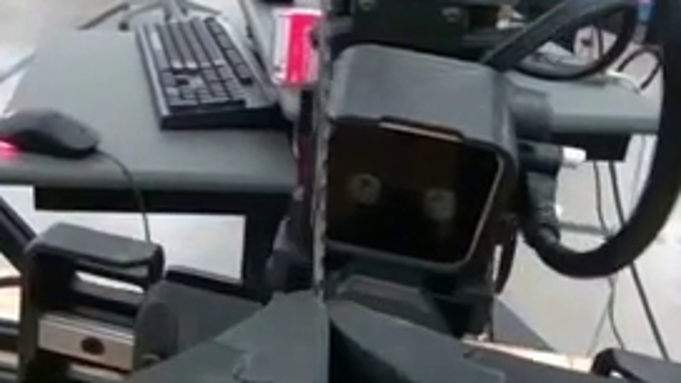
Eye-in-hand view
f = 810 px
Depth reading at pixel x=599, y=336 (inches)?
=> Approximately 95.1 inches
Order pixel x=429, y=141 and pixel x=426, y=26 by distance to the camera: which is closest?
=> Pixel x=429, y=141
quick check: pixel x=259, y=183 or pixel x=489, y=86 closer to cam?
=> Pixel x=489, y=86
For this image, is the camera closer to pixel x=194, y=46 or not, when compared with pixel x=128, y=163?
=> No
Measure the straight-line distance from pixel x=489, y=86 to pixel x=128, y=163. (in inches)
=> Approximately 27.8 inches
